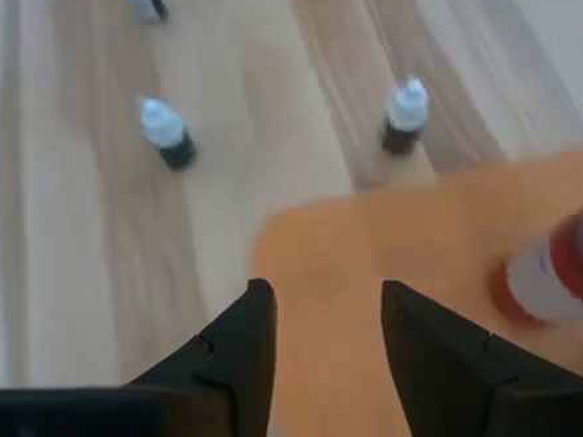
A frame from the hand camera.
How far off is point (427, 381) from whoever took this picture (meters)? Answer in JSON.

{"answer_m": 0.079}

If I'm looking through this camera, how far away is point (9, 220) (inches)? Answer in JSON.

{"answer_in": 9.1}

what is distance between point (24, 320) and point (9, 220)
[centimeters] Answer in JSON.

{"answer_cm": 5.7}

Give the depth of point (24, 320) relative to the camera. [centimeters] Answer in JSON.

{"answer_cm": 21.2}

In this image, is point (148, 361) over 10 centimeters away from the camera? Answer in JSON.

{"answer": true}

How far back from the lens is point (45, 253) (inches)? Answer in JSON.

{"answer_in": 8.8}

